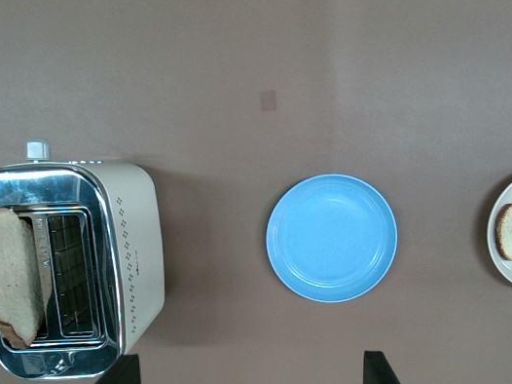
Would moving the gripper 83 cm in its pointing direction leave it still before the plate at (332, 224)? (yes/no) no
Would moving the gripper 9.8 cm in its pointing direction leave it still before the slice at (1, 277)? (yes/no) yes
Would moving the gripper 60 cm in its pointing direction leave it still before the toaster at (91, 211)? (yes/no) no
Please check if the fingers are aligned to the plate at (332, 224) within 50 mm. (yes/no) no
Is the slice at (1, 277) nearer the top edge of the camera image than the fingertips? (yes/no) yes
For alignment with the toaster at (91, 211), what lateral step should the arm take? left 19.2 cm
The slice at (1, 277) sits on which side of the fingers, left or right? left
